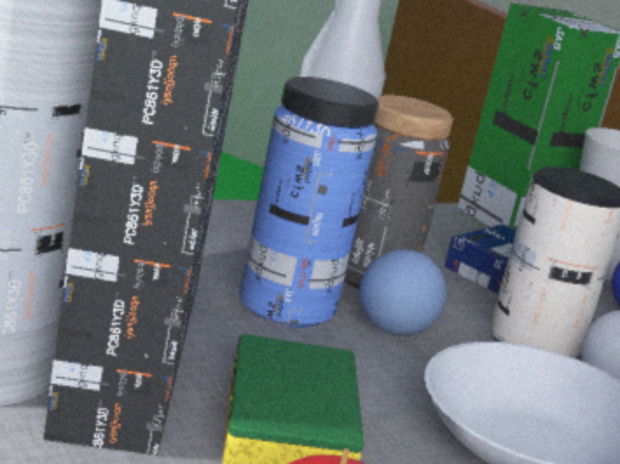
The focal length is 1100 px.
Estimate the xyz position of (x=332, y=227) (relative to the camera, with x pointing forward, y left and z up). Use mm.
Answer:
(685, -14, 3)

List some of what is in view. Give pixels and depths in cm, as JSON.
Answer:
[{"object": "jar", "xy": [308, 201], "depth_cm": 67.5}]

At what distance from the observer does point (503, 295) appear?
2.413 ft

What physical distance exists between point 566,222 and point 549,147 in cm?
25.0

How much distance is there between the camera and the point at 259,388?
0.583 meters

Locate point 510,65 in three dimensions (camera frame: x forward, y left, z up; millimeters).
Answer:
(940, -172, 144)

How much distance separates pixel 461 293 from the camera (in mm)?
816

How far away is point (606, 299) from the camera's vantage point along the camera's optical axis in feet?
2.832

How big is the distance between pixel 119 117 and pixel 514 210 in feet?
1.706

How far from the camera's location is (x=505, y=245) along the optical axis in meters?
0.855

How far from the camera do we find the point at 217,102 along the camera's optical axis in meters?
0.489

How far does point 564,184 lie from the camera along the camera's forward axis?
69.9 cm

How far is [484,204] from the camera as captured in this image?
975 millimetres
